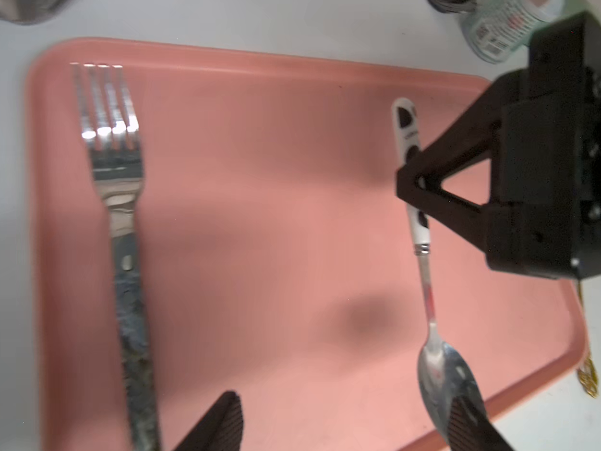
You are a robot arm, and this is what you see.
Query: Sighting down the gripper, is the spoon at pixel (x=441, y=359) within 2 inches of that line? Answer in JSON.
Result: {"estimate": false}
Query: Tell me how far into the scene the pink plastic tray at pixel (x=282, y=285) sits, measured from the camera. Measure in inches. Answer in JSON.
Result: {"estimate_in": 7.9}
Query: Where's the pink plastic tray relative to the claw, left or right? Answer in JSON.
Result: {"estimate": "left"}
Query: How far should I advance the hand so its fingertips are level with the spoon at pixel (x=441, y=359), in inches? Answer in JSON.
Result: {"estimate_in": 2.1}
